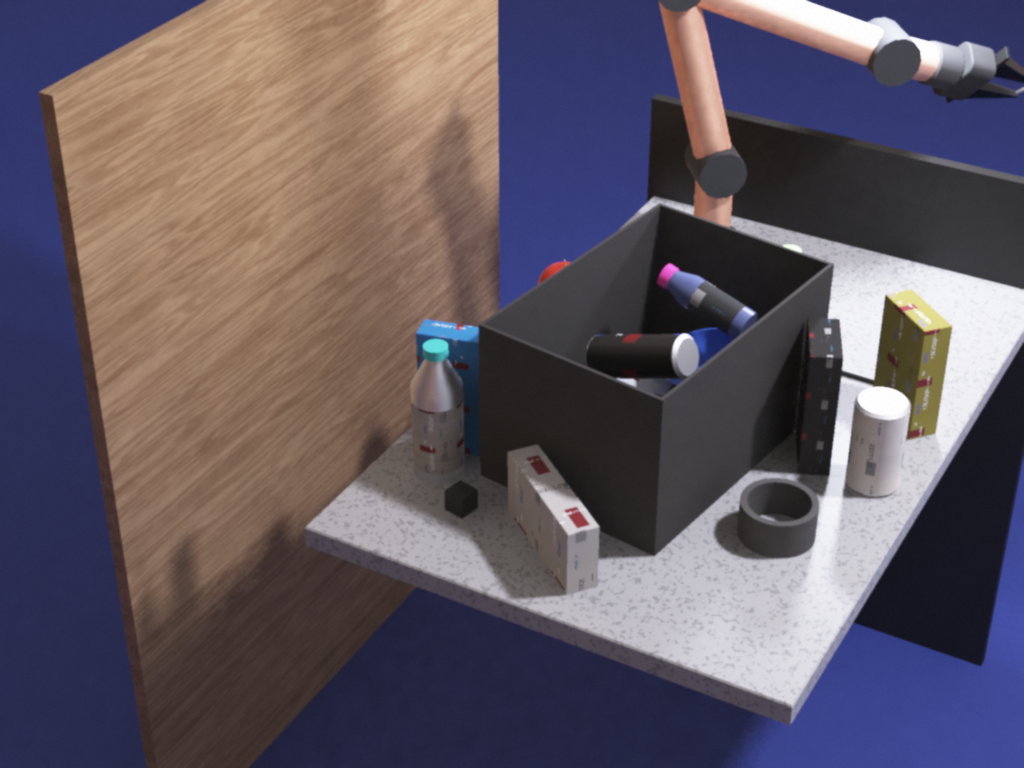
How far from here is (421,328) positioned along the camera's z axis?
2.210m

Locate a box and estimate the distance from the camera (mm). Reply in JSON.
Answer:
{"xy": [553, 519], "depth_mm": 2040}

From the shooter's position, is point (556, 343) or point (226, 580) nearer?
point (556, 343)

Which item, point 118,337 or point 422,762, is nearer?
point 118,337

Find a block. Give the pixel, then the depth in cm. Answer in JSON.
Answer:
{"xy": [461, 499], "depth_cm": 215.7}

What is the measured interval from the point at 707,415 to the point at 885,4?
3.592 metres

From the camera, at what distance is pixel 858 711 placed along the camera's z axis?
290.8 centimetres

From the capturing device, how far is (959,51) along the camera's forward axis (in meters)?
2.563

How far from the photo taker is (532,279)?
13.270 ft

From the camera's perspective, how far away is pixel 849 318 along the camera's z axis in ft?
8.367

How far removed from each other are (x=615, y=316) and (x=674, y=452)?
14.12 inches

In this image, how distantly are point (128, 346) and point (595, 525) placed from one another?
64.2 cm

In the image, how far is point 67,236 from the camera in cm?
209.7

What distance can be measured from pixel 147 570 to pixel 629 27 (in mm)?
3209

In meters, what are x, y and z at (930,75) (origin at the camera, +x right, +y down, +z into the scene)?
(0.590, -0.435, 2.551)

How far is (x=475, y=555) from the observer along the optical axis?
2115mm

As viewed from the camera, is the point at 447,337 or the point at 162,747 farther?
the point at 162,747

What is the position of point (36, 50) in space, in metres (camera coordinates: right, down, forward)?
(-1.341, -0.941, 5.106)

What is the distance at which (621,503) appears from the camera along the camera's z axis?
210.7cm
